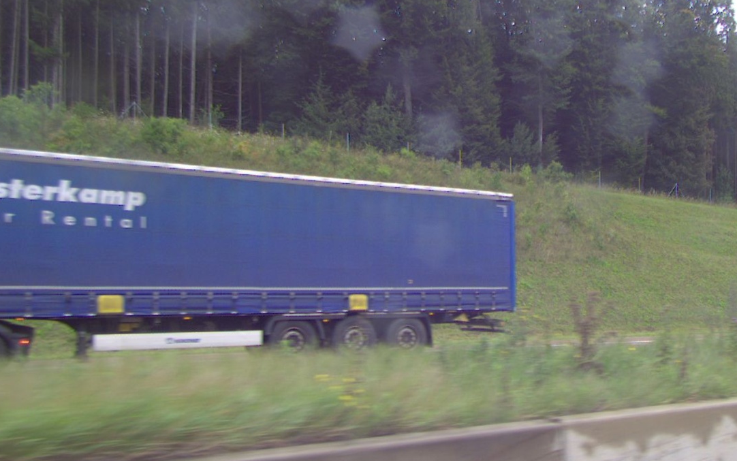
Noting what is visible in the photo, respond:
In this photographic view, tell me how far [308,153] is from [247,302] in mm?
32496

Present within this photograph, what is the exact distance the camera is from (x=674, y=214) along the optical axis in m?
54.1

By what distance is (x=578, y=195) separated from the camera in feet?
176

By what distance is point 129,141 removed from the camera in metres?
42.0

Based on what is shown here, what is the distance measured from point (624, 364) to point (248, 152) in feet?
137

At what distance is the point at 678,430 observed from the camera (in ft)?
11.3

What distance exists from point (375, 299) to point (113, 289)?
5351 mm

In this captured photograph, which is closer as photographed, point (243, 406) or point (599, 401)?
point (243, 406)

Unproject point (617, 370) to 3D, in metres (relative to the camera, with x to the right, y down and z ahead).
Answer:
(1.63, 0.88, 4.19)

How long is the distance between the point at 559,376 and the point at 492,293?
12994mm

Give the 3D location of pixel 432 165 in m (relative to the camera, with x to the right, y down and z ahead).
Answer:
(5.00, -4.79, 51.67)

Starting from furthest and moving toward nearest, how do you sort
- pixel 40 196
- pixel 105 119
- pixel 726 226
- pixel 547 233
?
pixel 726 226 > pixel 105 119 > pixel 547 233 > pixel 40 196

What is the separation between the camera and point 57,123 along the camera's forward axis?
128ft

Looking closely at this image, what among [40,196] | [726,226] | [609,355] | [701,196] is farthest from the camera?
[701,196]

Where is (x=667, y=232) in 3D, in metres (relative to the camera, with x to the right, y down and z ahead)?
(22.77, 0.06, 48.80)

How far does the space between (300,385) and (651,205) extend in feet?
190

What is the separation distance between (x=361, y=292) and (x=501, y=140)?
187 ft

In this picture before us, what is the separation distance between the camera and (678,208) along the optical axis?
187 ft

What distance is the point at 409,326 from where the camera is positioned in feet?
51.5

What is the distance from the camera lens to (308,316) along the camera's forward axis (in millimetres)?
15084

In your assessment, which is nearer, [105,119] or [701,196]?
[105,119]

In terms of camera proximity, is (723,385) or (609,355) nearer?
(723,385)

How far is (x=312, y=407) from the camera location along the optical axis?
9.37 feet
